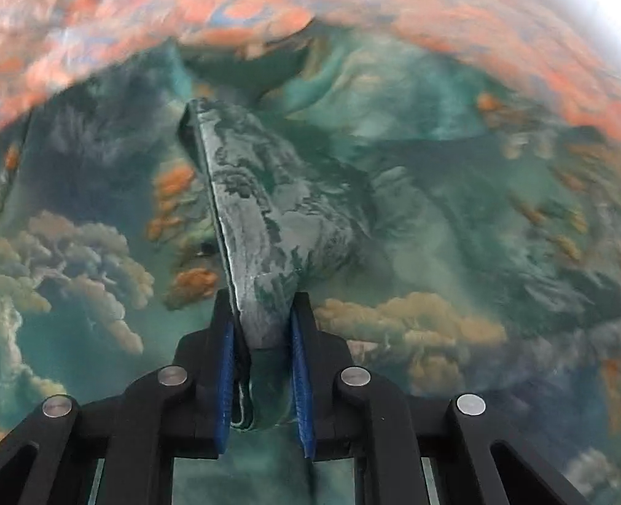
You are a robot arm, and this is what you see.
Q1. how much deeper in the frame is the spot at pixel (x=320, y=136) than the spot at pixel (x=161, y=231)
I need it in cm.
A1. 4.8 centimeters

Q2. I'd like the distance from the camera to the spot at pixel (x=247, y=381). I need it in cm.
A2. 11.6 centimeters

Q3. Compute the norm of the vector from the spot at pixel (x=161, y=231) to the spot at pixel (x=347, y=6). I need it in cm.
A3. 38.9 centimeters

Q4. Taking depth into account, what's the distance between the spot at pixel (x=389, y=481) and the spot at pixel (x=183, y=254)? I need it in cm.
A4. 18.1 centimeters

